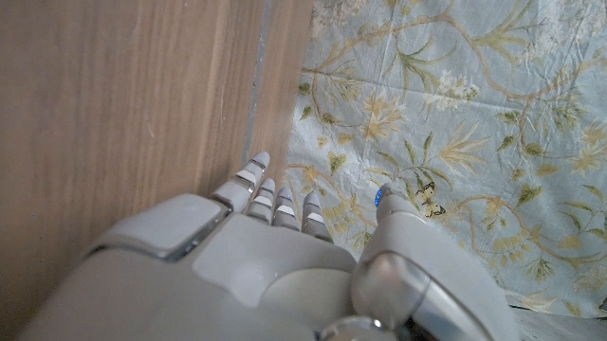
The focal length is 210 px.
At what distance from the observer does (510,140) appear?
1.472 ft

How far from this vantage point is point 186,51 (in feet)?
0.403

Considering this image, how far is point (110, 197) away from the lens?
9.5 cm

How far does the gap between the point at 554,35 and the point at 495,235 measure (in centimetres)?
39.2

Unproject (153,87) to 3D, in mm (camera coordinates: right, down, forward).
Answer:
(-77, -42, 106)

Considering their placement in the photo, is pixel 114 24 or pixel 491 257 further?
pixel 491 257

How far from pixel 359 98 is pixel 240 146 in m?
0.336

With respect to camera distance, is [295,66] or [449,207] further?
[449,207]

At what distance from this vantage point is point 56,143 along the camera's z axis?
7.2 cm

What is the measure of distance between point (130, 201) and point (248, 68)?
15.4 cm

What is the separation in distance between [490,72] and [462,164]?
176 mm

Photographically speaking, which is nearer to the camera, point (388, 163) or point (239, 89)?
point (239, 89)

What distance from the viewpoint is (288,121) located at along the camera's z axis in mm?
449

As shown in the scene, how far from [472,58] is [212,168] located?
1.709 feet

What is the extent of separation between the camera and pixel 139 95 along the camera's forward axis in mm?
99

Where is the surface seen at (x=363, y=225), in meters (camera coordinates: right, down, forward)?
(0.139, 0.110, 0.520)

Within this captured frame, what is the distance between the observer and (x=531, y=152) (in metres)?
0.449

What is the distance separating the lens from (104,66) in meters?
0.082

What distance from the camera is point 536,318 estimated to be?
0.551 meters

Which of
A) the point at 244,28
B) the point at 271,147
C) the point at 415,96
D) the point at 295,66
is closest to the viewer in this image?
the point at 244,28

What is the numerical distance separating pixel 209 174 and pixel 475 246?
63.0 centimetres

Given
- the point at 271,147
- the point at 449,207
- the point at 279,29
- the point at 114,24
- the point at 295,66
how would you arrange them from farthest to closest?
1. the point at 449,207
2. the point at 295,66
3. the point at 271,147
4. the point at 279,29
5. the point at 114,24

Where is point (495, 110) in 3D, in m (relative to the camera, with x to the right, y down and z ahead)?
(0.390, -0.130, 0.437)
